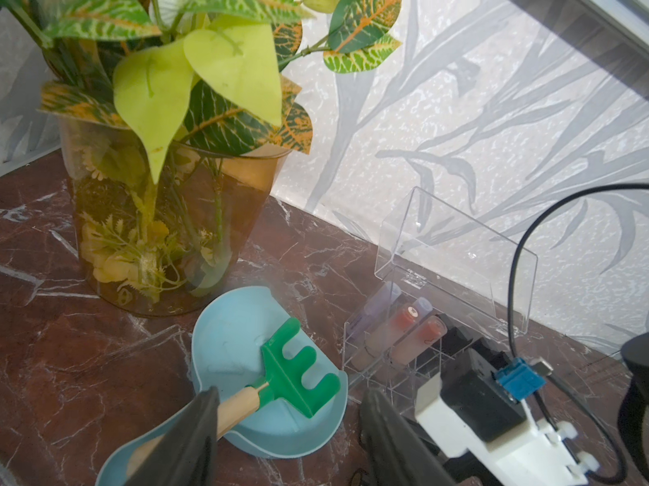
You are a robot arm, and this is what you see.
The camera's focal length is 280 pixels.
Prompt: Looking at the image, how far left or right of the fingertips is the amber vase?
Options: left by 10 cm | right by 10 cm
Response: left by 10 cm

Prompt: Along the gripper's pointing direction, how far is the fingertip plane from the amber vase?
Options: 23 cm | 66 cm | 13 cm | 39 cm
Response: 13 cm

